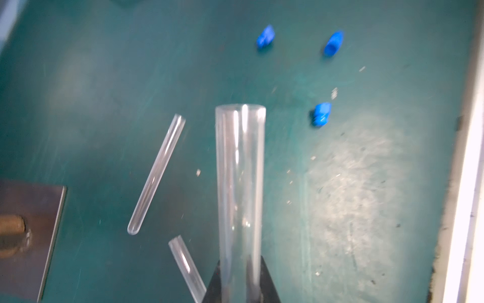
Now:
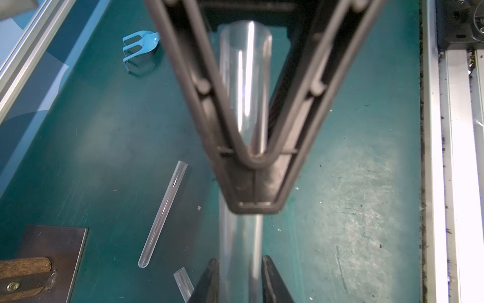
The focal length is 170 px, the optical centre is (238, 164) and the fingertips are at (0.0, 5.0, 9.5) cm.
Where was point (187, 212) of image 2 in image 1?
[184, 176]
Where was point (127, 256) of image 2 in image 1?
[115, 220]
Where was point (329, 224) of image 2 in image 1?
[346, 200]
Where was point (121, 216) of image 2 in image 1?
[106, 175]
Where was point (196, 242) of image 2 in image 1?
[194, 210]
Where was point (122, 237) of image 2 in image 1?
[107, 199]
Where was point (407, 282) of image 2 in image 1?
[419, 263]
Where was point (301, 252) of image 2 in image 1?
[311, 227]
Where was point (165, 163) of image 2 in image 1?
[158, 118]
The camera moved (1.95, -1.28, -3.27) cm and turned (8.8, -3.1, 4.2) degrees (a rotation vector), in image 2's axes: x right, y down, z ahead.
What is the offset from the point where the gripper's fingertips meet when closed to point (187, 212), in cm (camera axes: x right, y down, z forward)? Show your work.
In image 1: (184, 176)
Lens distortion: small
Corrected for the turn = (184, 176) rotated by (-8.8, 3.1, -4.2) degrees = (195, 206)
Shift in x = 195 - 187 = 8 px, too small to triangulate
Depth ≈ 24.5 cm
Right of the camera ≈ -7.5 cm
Down from the camera ≈ 6.4 cm
From the fingertips = (right, down, depth) - fingertips = (-7.5, 6.4, 24.5) - (0.0, 5.0, 9.5) = (-7.5, 1.4, 15.0) cm
Between the fingers? no
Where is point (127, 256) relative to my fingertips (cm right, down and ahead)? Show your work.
In image 1: (115, 220)
Lens distortion: small
Corrected for the turn = (115, 220) rotated by (-8.8, 3.1, -4.2) degrees = (126, 257)
Shift in x = 126 - 127 = -1 px, too small to triangulate
Depth ≈ 24.5 cm
Right of the camera ≈ -16.1 cm
Down from the camera ≈ 12.3 cm
From the fingertips = (right, down, depth) - fingertips = (-16.1, 12.3, 24.5) - (0.0, 5.0, 9.5) = (-16.1, 7.3, 15.0) cm
Between the fingers? no
